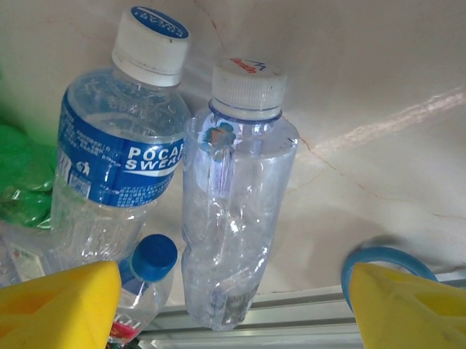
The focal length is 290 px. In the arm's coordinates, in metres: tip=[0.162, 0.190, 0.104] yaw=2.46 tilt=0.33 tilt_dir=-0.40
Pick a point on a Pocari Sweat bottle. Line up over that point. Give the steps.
Pocari Sweat bottle: pixel (116, 167)
Where the gripper would land: (268, 195)
Offset right in the picture ≈ -0.069 m
Offset up in the picture ≈ 0.011 m
Picture right, in the arm's axes = (cos(yaw), sin(yaw)) = (cos(2.46), sin(2.46)) = (-0.777, 0.630)
Picture up, in the arm's axes = (-sin(yaw), cos(yaw)) = (-0.630, -0.777)
Move = offset right × picture right + offset up × picture up = -0.069 × (-0.777, 0.630) + 0.011 × (-0.630, -0.777) = (0.047, -0.052) m
Target = tip + move = (0.162, 0.190) + (0.047, -0.052) = (0.209, 0.138) m
Distance to move = √(0.047² + (-0.052)²) = 0.070 m
Already lined up (within 0.02 m)? 0.070 ≥ 0.02, so no
